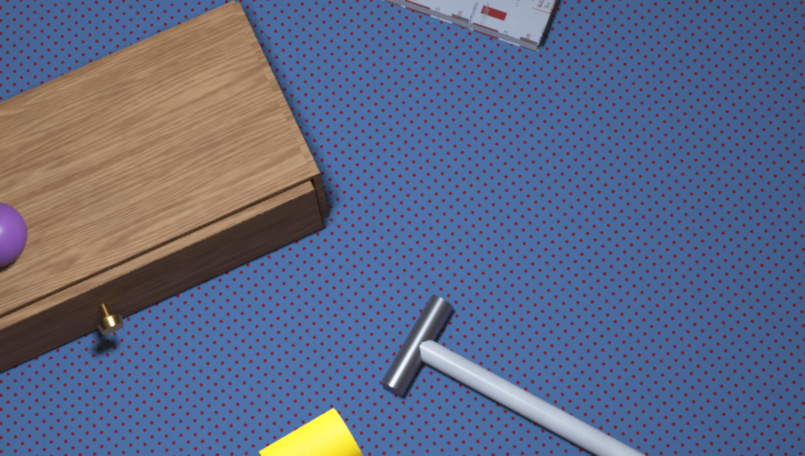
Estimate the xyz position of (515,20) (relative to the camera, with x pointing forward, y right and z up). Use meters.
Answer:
(2.941, 0.125, 0.228)

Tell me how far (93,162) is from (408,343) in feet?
1.26

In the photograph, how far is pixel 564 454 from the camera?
2.82 metres

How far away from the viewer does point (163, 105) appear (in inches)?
109.71

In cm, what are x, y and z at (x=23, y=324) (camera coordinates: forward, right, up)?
(274.8, -39.0, -9.9)

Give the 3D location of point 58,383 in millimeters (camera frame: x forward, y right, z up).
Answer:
(2862, -368, -166)

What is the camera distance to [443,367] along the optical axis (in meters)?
2.83

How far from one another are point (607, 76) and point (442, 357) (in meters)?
0.37

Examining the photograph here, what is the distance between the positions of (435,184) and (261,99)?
0.24 metres

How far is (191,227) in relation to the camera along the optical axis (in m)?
2.75

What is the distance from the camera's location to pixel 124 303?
9.288ft

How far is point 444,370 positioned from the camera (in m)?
2.83

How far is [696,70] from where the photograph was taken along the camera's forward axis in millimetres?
2940

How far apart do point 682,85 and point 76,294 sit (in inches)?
27.81

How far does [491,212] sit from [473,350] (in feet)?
0.51

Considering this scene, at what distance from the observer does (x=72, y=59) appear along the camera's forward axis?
116.91 inches

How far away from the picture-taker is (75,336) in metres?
2.86

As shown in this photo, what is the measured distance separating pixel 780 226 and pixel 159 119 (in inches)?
26.70
